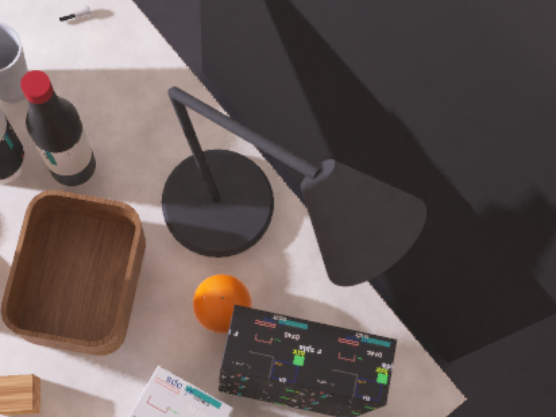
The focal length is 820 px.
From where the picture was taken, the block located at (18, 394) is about 93.1 cm away.
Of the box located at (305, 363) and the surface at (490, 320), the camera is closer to the box located at (305, 363).
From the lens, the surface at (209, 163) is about 106.3 cm away.
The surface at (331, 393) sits 77.8 cm from the camera.
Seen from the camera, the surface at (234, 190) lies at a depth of 105.4 cm.
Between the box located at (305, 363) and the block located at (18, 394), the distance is 36.4 cm.
